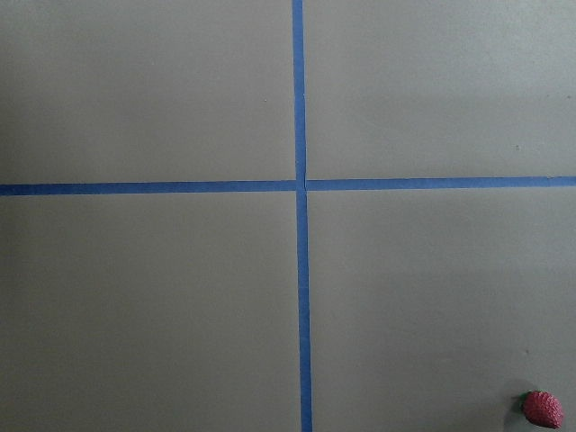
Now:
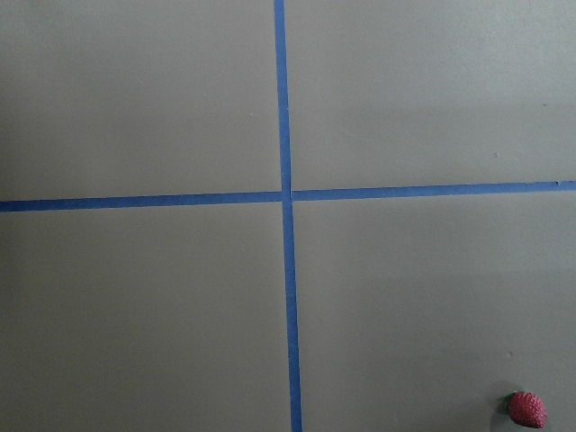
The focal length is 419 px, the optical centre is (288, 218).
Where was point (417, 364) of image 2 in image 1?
[431, 360]
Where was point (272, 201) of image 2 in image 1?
[286, 190]
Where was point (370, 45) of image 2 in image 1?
[390, 30]
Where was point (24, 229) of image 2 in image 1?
[29, 214]
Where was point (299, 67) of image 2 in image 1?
[316, 51]
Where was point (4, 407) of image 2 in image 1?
[6, 396]
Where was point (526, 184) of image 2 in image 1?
[547, 179]
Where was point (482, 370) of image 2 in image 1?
[498, 368]
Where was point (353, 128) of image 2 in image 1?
[371, 116]
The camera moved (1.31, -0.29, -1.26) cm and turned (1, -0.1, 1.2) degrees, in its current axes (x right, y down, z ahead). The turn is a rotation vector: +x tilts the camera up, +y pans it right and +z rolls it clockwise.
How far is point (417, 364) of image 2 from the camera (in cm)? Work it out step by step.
In image 1: (431, 360)
Lens distortion: small
With the camera's turn undone = (431, 360) rotated by (-1, 0.1, -1.2) degrees = (436, 365)
Parallax in x = 436 − 417 = 19 px
Pixels from centre = 436 − 288 = 148 px
Depth = (focal length × move right − pixels from centre × move ahead) / parallax = (419 × 1.31 − 148 × (-1.26)) / 19 = (548.89 − (-186.48)) / 19 = 735.37 / 19 = 38.7 cm
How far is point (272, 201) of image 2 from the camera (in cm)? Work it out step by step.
In image 1: (286, 190)
Lens distortion: small
With the camera's turn undone = (286, 190) rotated by (-1, 0.1, -1.2) degrees = (286, 197)
Parallax in x = 286 − 272 = 14 px
Pixels from centre = 286 − 288 = -2 px
Depth = (focal length × move right − pixels from centre × move ahead) / parallax = (419 × 1.31 − (-2) × (-1.26)) / 14 = (548.89 − 2.52) / 14 = 546.37 / 14 = 39.0 cm
